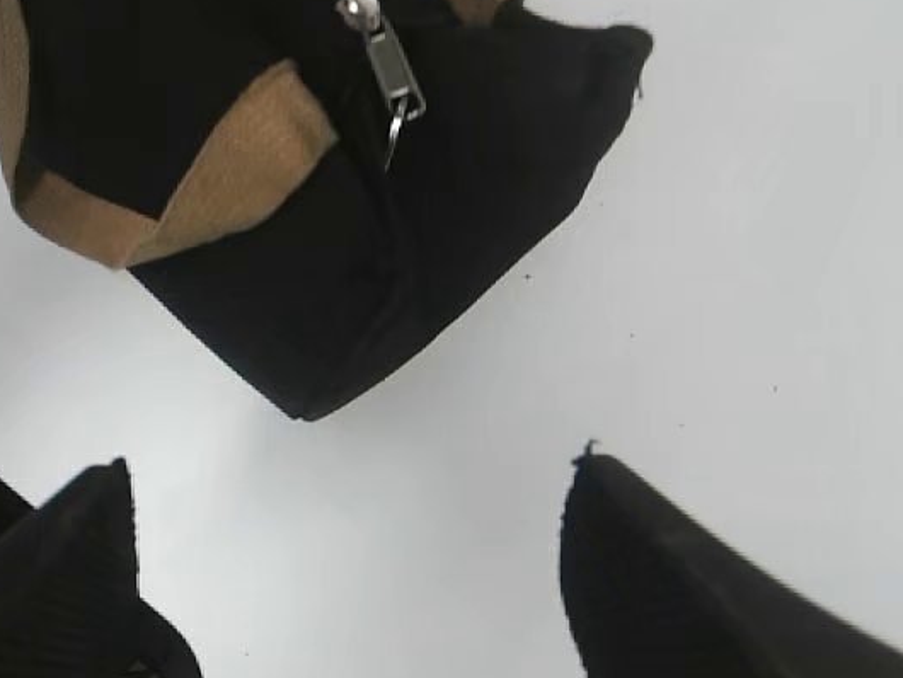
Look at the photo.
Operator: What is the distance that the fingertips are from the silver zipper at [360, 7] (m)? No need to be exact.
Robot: The gap is 0.13 metres.
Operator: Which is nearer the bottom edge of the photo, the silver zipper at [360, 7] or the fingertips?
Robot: The fingertips are nearer the bottom of the photo than the silver zipper at [360, 7].
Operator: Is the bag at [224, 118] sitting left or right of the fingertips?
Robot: Left, judging by the image.
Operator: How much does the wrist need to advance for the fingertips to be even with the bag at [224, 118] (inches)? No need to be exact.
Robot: Something like 5 inches.
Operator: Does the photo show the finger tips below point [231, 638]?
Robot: No.
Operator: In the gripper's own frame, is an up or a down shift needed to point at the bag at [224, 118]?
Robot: It's up in the gripper's frame.
